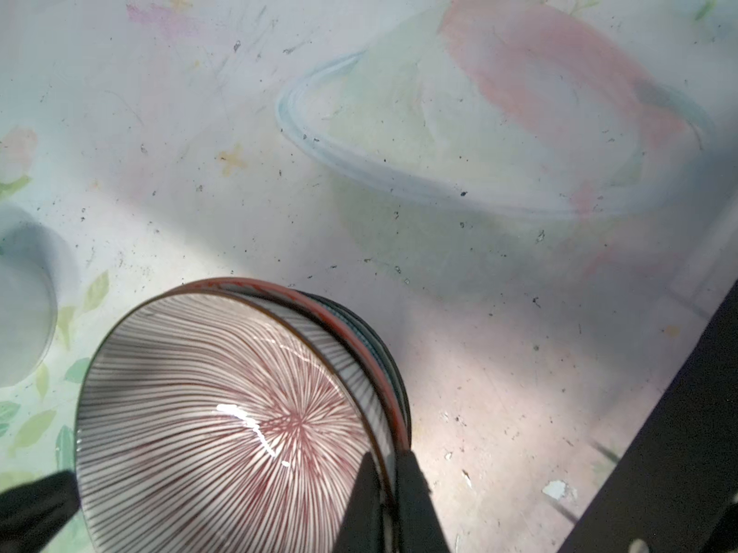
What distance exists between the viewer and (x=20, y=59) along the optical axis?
289 mm

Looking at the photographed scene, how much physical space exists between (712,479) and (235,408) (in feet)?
0.586

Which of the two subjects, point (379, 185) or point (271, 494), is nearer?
point (271, 494)

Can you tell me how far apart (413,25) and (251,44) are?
122mm

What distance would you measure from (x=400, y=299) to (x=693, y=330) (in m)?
0.167

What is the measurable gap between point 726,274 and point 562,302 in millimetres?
89

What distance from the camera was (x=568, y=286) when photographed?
181mm

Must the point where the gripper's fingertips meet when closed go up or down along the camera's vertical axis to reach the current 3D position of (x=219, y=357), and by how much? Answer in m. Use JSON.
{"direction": "up", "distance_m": 0.024}

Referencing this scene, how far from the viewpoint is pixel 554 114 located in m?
0.198

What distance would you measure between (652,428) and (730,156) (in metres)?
0.161

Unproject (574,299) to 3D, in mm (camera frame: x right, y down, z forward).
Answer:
(123, 13, 179)

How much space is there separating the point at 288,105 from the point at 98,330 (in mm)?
207

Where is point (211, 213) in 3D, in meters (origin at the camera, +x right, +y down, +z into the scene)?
(-0.113, -0.042, 0.234)

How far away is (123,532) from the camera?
11.2cm

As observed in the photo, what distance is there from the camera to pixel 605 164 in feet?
0.614

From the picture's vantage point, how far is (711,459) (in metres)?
0.103

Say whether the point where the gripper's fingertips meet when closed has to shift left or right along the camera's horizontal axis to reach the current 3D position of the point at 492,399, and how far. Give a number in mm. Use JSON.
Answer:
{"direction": "right", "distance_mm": 70}

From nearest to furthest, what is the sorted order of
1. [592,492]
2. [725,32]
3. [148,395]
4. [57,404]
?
[148,395] < [592,492] < [725,32] < [57,404]

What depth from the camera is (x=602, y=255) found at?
0.180 metres

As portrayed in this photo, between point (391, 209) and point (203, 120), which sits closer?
point (391, 209)

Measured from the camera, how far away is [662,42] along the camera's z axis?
19.2 cm

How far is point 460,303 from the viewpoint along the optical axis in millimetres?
192

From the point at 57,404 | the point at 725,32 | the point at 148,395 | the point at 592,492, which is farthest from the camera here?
the point at 57,404

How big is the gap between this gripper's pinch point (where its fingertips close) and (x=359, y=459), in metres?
0.026

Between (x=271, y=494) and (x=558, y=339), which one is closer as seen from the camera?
(x=271, y=494)

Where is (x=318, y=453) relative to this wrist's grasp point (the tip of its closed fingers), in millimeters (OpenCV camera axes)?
(-24, 14, 34)

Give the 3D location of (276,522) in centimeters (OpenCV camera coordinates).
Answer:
(-3.7, 9.2, 12.3)
